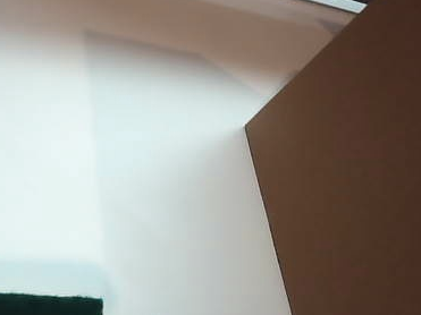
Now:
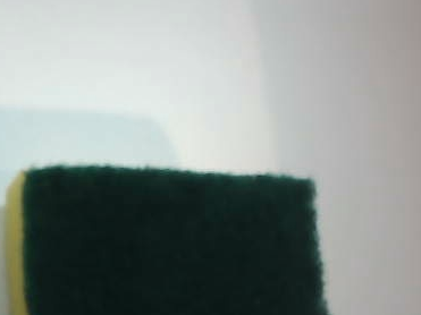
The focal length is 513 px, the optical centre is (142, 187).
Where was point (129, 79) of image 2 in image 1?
[20, 245]
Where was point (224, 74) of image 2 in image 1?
[78, 240]
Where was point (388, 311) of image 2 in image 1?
out of view
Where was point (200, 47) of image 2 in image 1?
[64, 225]
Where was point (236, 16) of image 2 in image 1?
[89, 207]
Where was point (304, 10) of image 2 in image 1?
[133, 202]
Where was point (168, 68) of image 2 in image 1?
[44, 238]
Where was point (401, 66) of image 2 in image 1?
[196, 232]
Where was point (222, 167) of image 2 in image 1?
[72, 293]
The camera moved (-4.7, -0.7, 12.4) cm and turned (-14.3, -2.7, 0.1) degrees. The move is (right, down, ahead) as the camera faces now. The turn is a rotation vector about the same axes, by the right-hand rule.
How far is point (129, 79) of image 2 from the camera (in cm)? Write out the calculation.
In image 1: (20, 245)
Lens distortion: small
With the camera's turn undone = (20, 245) rotated by (14.3, 2.7, -0.1) degrees = (45, 117)
Disparity in x = 45 − 129 = -84 px
Pixels from centre = 45 − 142 = -97 px
Depth = (focal length × move right − pixels from centre × move ahead) ÷ disparity = (513 × (-4.7) − (-97) × 12.4) ÷ (-84) = (-2411.1 − (-1202.8)) ÷ (-84) = -1208.3 ÷ (-84) = 14.4 cm
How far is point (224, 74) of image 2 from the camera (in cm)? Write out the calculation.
In image 1: (78, 240)
Lens distortion: small
With the camera's turn undone = (78, 240) rotated by (14.3, 2.7, -0.1) degrees = (102, 111)
Disparity in x = 102 − 224 = -122 px
Pixels from centre = 102 − 142 = -40 px
Depth = (focal length × move right − pixels from centre × move ahead) ÷ disparity = (513 × (-4.7) − (-40) × 12.4) ÷ (-122) = (-2411.1 − (-496)) ÷ (-122) = -1915.1 ÷ (-122) = 15.7 cm
